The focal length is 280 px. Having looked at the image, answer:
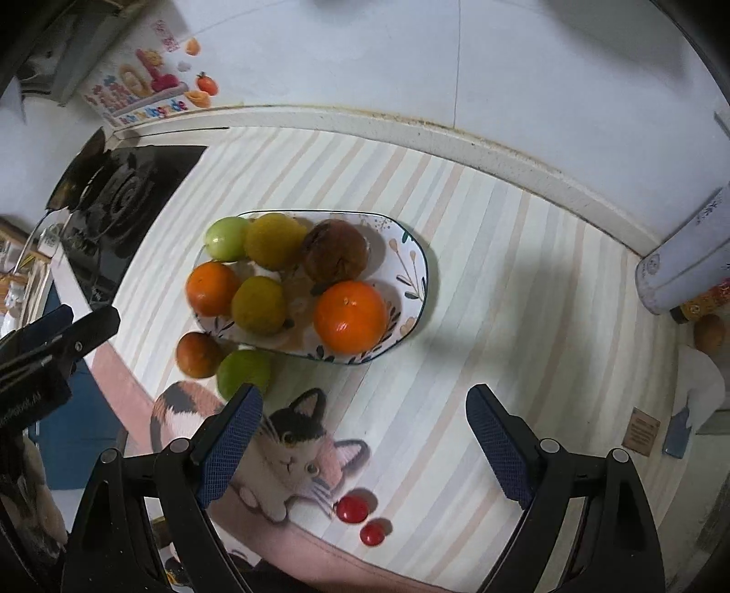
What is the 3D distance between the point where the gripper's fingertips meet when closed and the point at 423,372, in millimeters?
148

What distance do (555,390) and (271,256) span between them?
0.32 meters

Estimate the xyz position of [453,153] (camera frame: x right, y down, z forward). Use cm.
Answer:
(11.7, -20.5, 31.5)

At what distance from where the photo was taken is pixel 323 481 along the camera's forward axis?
247mm

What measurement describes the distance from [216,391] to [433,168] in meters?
0.39

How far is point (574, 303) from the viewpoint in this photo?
255 mm

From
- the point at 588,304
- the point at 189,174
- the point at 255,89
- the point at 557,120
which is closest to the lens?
the point at 557,120

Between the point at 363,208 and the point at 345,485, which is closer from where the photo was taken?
the point at 345,485

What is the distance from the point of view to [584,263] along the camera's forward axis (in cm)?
26.4

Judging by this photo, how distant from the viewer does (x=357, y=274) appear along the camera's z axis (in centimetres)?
26.0

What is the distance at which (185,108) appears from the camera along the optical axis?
1.389 ft

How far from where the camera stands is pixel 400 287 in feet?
0.91

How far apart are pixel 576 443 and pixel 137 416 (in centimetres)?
57.4

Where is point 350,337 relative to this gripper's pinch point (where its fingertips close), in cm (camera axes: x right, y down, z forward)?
(-1.2, -1.4, 10.2)

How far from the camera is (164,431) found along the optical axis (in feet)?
0.94

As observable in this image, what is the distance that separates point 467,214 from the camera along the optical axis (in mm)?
303

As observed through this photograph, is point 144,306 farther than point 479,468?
Yes

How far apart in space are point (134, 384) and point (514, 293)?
20.75 inches

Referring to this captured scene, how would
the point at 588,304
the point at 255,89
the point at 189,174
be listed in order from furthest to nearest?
the point at 189,174 → the point at 255,89 → the point at 588,304

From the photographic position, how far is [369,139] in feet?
1.18

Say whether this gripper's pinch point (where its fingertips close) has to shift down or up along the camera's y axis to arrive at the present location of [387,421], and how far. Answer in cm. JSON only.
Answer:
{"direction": "down", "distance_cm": 6.9}

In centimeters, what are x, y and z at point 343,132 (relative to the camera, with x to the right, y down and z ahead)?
(-3.0, -26.9, 36.6)

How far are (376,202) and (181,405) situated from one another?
0.35 meters

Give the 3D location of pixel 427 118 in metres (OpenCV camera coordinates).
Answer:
(0.081, -0.244, 0.292)

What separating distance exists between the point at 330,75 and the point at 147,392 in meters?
0.51

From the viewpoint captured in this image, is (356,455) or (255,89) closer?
(356,455)

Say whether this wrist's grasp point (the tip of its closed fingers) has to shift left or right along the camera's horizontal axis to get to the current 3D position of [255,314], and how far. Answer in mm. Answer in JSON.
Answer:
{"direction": "left", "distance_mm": 100}
